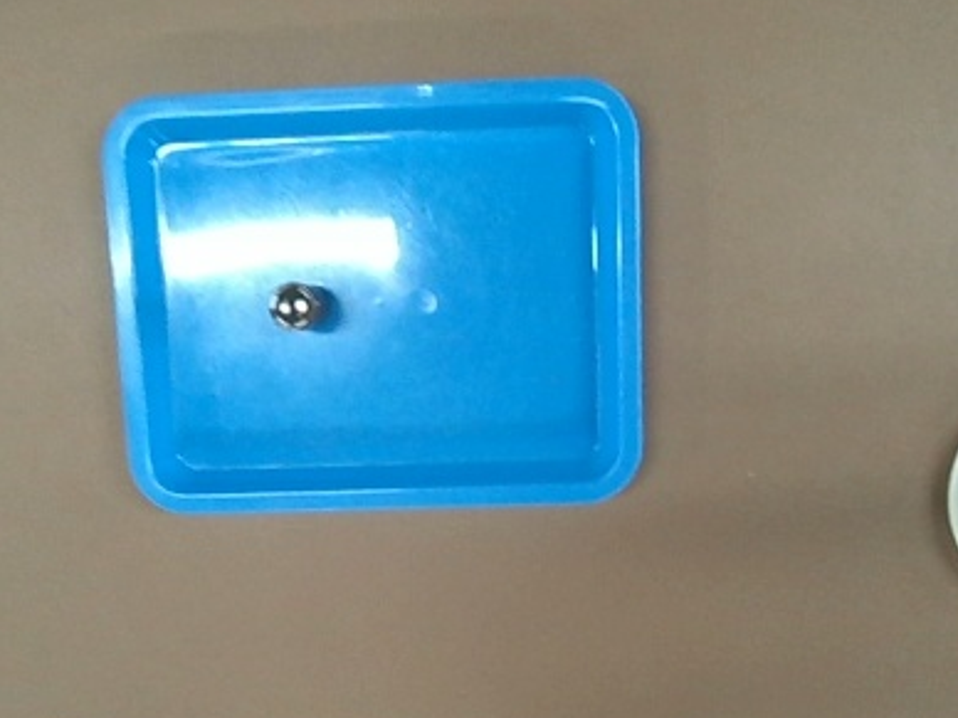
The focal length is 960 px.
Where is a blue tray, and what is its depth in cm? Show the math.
Position in the image: (381, 284)
Endpoints: (118, 303), (639, 288)
Span in the image = √((639 - 118)² + (303 - 288)²) = 521 px
Physical span ≈ 33.1 cm
Depth = focal length × physical span / span in the image = 960 × 33.1 / 521 = 61.0 cm
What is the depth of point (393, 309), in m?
0.632
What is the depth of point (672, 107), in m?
0.610
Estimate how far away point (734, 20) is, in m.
0.602
